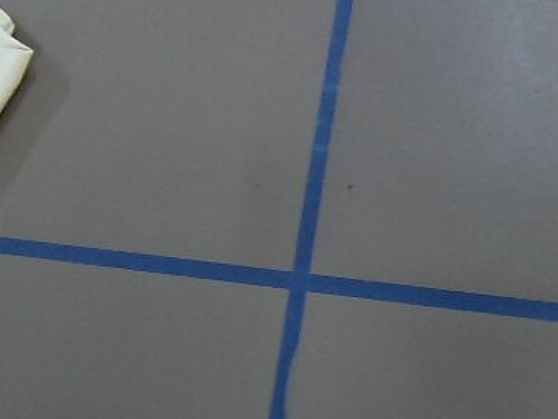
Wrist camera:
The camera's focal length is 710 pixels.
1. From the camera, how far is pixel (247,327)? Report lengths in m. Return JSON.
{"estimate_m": 0.398}
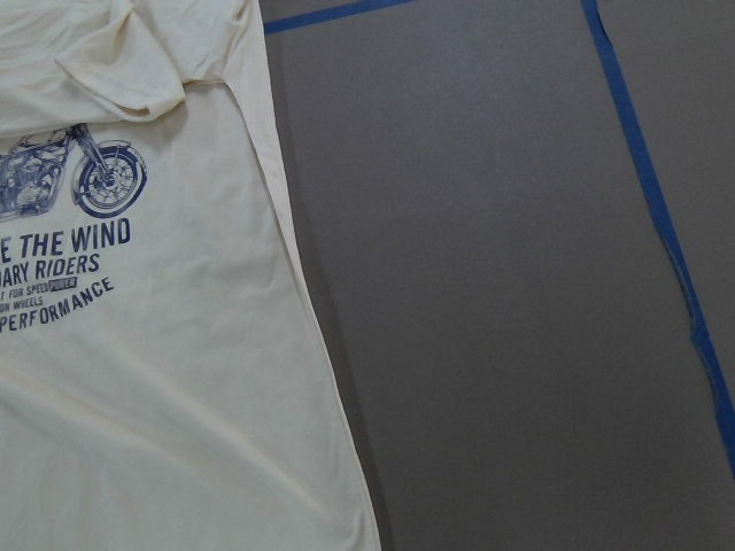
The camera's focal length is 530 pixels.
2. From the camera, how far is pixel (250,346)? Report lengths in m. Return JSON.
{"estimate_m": 0.308}
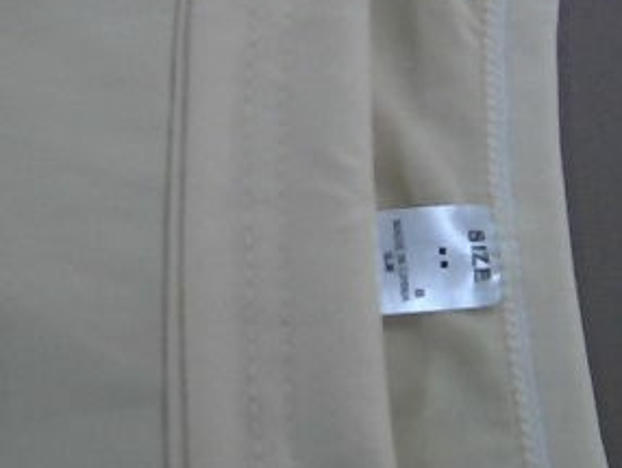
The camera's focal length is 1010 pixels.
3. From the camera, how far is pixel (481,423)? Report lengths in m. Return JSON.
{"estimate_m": 0.196}
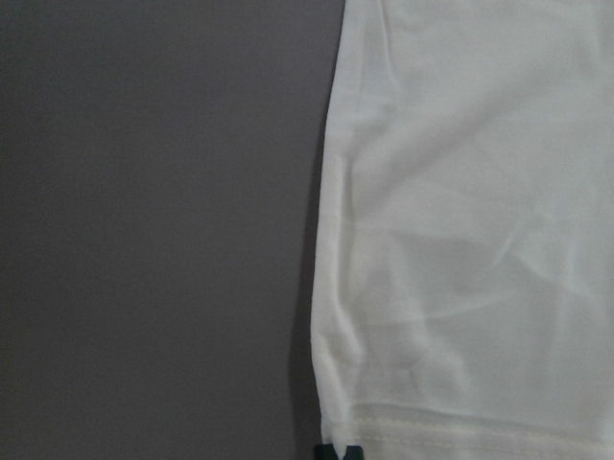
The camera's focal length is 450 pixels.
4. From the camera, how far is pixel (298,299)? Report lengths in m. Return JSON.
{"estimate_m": 0.165}
